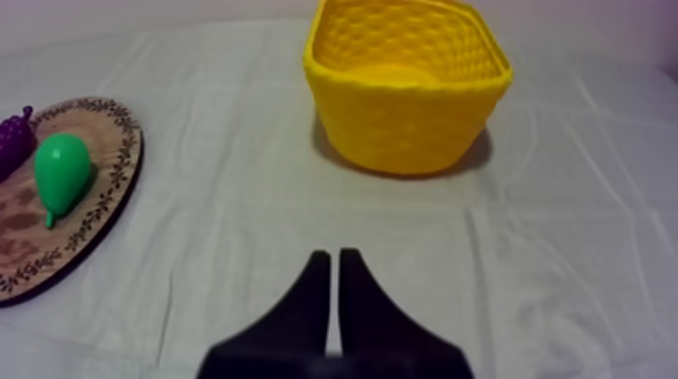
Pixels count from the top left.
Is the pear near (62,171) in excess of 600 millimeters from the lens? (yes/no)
no
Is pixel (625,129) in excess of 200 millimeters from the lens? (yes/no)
yes
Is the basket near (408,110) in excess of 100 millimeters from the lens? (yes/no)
yes
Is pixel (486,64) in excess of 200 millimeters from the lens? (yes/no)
yes
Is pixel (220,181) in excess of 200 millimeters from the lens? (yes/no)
yes
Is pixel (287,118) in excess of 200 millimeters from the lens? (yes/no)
yes
